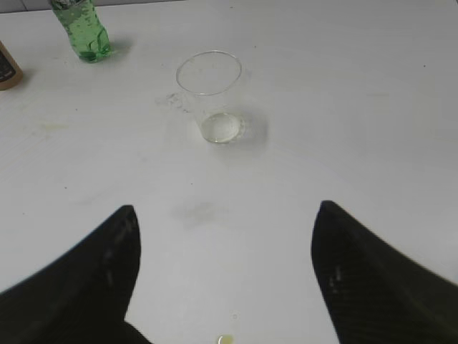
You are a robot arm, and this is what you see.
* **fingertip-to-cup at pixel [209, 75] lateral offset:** Left by 0.015 meters.
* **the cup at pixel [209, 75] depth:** 0.410 meters.
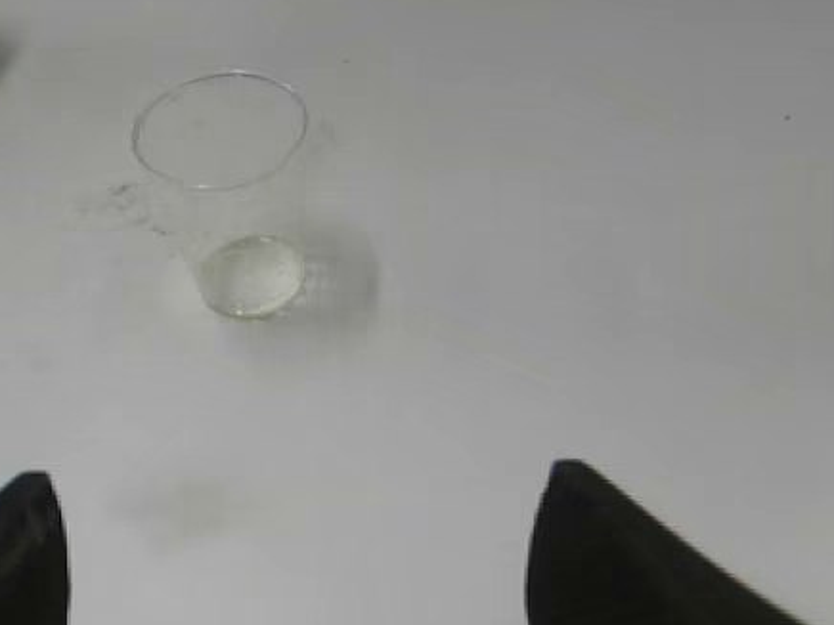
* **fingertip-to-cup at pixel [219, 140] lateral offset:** Left by 0.030 meters.
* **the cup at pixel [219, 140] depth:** 0.416 meters.
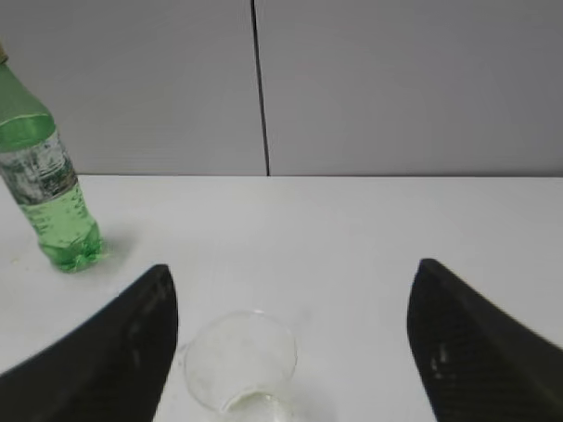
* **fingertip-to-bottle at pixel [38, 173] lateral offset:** Left by 0.224 meters.
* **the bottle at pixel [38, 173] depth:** 0.411 meters.
